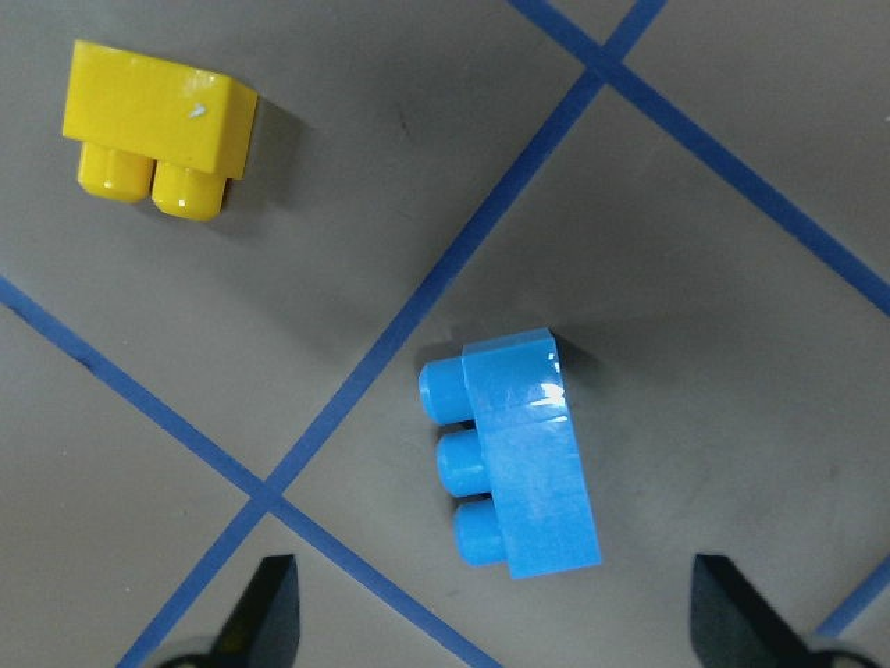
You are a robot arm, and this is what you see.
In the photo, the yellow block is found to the left of the gripper.
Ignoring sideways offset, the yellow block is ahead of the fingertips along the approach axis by 9.8cm.
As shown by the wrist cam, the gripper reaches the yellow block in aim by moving up.
